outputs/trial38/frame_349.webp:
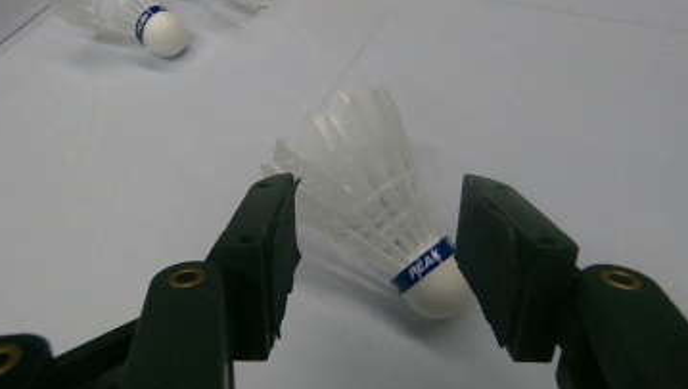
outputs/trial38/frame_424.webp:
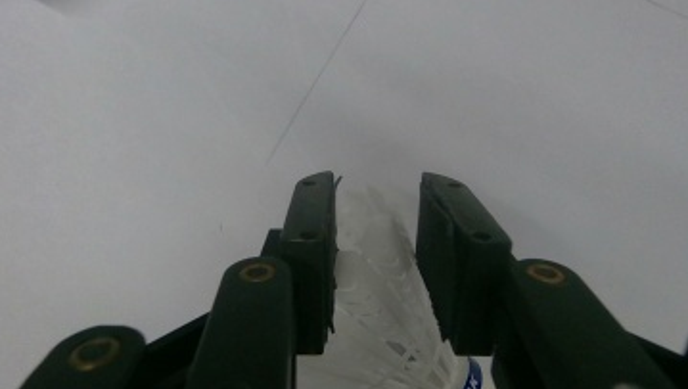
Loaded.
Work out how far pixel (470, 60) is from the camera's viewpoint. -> About 0.165m.
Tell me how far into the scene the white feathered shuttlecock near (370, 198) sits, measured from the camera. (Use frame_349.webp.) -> About 0.138m.
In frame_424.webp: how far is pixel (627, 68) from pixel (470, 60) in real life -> About 0.063m.
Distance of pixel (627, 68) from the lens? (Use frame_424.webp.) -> About 0.165m.
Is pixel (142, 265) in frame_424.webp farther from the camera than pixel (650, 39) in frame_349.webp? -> No.
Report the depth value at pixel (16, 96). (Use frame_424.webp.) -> About 0.160m.
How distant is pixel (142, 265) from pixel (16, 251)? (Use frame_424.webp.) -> About 0.046m.
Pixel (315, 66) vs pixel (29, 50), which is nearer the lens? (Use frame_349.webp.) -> Pixel (315, 66).
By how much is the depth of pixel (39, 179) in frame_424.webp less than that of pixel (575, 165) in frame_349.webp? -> 0.024m.
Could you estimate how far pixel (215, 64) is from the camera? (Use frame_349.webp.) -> About 0.248m.
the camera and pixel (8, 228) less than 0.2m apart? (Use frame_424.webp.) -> Yes.
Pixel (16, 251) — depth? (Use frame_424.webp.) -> About 0.148m.
